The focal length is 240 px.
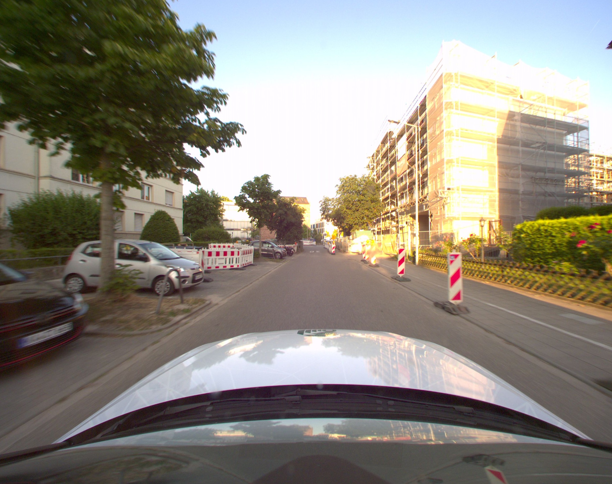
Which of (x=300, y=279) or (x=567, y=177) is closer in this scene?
(x=300, y=279)

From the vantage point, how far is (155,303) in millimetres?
5630

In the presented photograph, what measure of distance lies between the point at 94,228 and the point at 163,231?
251 inches

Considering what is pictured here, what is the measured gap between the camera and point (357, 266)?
14.3 meters

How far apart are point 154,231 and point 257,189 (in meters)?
8.13

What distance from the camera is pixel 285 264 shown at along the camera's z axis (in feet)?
55.0

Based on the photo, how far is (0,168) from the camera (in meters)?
13.2

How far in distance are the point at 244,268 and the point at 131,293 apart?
7.72m

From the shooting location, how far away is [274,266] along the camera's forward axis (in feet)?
49.0

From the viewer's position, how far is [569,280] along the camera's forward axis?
6.98 metres

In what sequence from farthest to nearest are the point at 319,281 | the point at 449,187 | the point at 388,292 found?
1. the point at 449,187
2. the point at 319,281
3. the point at 388,292

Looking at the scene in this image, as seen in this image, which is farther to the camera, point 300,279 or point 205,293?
point 300,279

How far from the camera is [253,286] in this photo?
843 cm

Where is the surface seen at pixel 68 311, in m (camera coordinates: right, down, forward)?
(-3.24, 0.94, 3.40)

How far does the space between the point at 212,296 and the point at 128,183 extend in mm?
3470

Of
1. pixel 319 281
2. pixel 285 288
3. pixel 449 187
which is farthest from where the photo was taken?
pixel 449 187

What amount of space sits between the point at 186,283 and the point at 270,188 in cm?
1297

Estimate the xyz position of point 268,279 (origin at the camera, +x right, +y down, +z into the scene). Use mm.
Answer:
(-1547, 1531, 10104)

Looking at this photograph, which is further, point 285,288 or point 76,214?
point 76,214

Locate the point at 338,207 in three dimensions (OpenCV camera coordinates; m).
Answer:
(4.21, -4.31, 30.06)

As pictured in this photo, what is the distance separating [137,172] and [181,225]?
26.3 meters

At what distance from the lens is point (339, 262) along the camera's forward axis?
16.9m

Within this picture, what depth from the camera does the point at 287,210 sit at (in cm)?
3539
